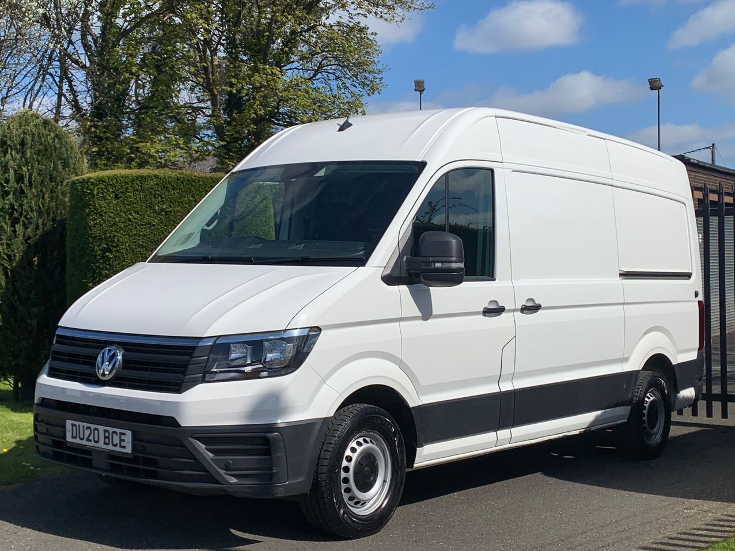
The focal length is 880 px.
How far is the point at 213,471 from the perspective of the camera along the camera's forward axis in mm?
4691

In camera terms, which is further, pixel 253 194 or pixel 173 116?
pixel 173 116

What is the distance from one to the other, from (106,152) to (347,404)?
23243 mm

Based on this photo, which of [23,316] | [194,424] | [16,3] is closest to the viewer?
[194,424]

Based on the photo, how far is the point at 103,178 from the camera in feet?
30.1

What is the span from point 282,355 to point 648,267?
4.34 metres

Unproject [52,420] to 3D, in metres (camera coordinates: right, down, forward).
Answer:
(-1.88, 0.86, 5.27)

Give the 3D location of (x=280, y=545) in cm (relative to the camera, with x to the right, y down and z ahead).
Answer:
(-50, 156, 510)

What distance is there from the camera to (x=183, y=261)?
5.88m

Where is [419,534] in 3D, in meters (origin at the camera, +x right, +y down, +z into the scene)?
(0.32, 1.59, 5.43)

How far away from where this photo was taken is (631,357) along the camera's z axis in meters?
7.50

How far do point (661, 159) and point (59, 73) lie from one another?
20.5 m

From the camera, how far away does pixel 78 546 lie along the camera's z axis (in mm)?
5074

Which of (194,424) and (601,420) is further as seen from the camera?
(601,420)

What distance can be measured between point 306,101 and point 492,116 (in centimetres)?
2096

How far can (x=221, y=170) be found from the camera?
26.7 meters

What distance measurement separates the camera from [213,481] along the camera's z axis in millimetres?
4730

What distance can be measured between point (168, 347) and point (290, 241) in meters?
1.24

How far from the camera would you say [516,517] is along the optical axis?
231 inches

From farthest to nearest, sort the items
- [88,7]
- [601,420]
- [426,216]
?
[88,7], [601,420], [426,216]

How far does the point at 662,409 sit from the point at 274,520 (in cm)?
405

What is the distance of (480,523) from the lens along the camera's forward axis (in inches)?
225

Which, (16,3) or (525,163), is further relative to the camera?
(16,3)
